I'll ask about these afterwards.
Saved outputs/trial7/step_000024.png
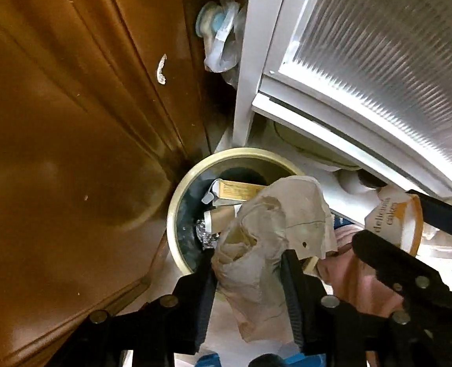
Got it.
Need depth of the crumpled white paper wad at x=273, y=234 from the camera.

About 12.4 cm

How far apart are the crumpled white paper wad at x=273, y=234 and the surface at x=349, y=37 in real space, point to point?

About 12.8 cm

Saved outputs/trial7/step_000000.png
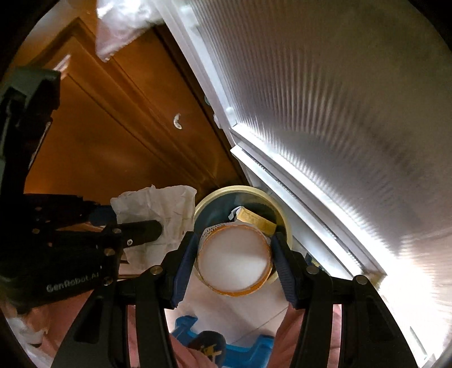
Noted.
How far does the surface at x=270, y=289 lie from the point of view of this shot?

About 48.2 cm

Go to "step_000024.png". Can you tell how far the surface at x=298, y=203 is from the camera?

About 13.5 cm

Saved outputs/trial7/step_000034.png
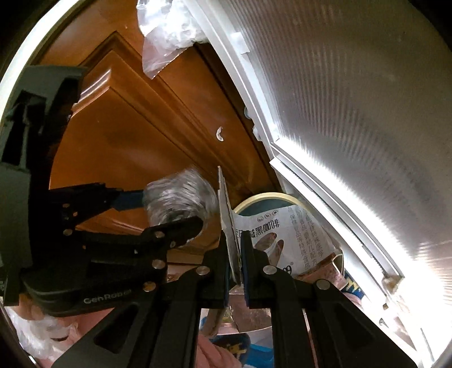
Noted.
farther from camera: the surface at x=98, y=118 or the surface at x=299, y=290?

The surface at x=98, y=118

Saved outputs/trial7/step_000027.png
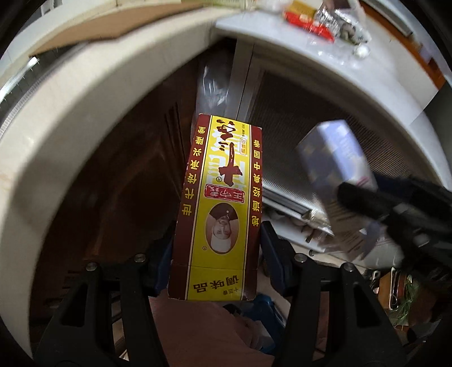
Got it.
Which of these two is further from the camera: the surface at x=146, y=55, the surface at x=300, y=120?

The surface at x=300, y=120

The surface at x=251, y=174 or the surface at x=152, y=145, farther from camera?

The surface at x=152, y=145

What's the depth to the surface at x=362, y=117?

About 13.7 cm

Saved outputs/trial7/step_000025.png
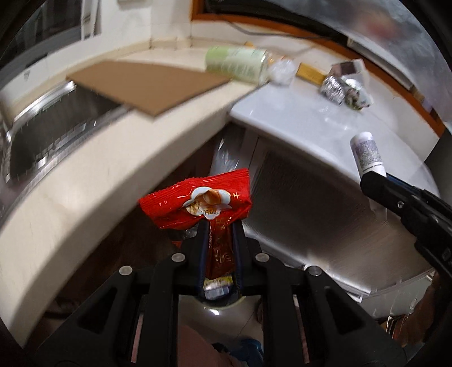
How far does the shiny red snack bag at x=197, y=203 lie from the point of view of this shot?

About 10.4 cm

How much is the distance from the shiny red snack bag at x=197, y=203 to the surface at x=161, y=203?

About 2.3 cm

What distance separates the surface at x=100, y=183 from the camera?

About 11.4 cm

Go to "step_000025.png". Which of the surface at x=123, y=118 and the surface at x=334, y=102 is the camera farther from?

The surface at x=334, y=102

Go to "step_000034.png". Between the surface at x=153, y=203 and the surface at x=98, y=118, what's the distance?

About 10.6 cm

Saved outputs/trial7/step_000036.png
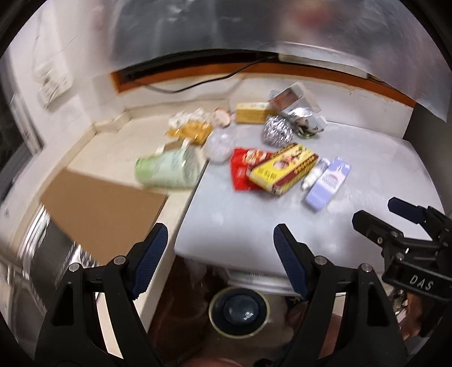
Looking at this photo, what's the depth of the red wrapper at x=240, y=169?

About 30.4 cm

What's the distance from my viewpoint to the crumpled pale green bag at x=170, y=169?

About 27.2 cm

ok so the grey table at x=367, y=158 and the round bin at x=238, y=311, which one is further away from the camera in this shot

The round bin

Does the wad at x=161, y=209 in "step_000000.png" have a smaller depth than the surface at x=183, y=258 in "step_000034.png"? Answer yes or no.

Yes

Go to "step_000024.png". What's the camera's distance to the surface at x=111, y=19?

About 9.0 cm

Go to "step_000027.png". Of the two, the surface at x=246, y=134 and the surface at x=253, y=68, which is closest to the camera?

The surface at x=246, y=134

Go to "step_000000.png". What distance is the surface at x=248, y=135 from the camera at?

About 20.8 cm

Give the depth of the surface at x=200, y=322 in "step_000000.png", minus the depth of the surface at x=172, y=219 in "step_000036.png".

22.7 cm

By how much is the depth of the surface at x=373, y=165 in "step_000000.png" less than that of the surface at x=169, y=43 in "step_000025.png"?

45.1 cm

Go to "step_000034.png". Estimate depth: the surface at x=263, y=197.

About 36.8 cm

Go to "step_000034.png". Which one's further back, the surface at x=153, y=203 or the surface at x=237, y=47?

The surface at x=153, y=203

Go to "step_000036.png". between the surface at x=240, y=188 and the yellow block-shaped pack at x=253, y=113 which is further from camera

The yellow block-shaped pack at x=253, y=113

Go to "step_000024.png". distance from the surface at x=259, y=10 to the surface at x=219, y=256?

About 14.3 cm

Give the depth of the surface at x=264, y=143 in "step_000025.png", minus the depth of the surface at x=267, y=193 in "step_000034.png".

-13.9 cm

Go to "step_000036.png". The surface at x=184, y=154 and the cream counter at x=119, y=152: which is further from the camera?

The cream counter at x=119, y=152

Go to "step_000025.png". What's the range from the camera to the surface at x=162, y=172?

About 16.7 cm

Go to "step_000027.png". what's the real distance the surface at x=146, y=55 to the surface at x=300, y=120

About 19.2 cm

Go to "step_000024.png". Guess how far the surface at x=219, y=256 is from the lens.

About 11.7 cm

